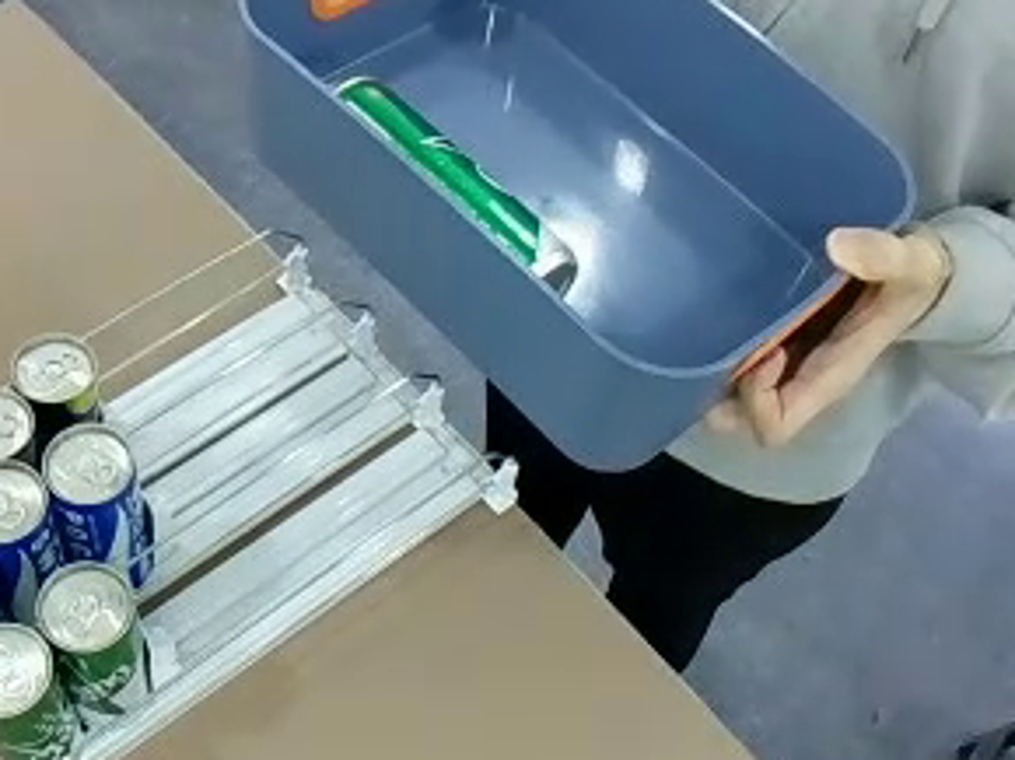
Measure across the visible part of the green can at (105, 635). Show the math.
True size ~ 4.6 cm
Edge pixels: (57, 658), (136, 621)
Size in the image = sqrt((136 - 57)**2 + (658 - 621)**2) = 87 px
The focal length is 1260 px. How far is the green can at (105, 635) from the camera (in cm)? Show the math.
Distance from the camera = focal length * true size / size in the image = 1260 * 4.6 / 87 = 66.6 cm
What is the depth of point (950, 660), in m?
1.825
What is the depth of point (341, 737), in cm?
76.7
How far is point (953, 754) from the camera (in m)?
1.753
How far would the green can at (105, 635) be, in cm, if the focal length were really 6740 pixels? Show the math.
Distance from the camera = focal length * true size / size in the image = 6740 * 4.6 / 87 = 356.4 cm
